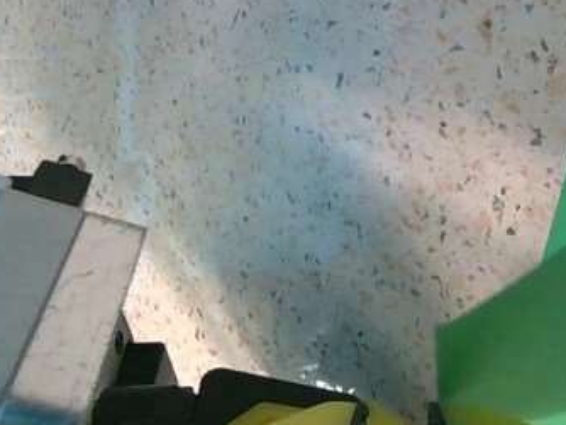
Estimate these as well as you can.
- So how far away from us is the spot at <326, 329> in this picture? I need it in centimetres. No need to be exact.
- 20cm
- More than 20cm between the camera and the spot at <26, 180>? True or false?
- False
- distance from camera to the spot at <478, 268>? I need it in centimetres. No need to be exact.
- 15cm
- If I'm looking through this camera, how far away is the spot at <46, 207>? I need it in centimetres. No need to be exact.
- 10cm
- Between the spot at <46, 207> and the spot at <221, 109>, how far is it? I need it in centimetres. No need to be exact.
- 12cm
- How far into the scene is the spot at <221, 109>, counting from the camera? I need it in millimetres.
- 217mm
